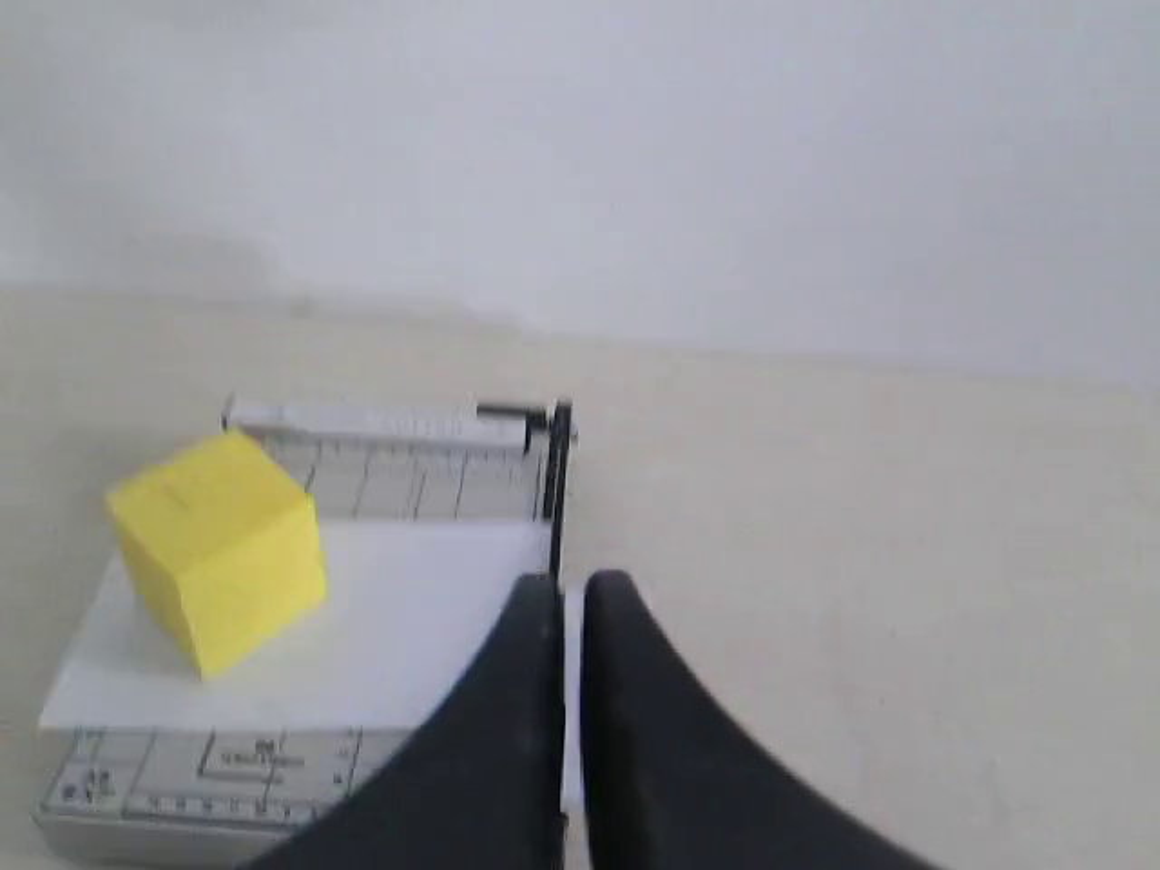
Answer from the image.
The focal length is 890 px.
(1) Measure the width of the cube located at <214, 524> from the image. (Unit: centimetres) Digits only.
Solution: 9.0
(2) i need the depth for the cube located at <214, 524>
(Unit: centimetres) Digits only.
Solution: 36.4
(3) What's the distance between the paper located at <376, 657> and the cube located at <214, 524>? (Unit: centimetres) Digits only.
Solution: 9.1
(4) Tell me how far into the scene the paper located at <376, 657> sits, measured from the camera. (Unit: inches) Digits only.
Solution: 15.5
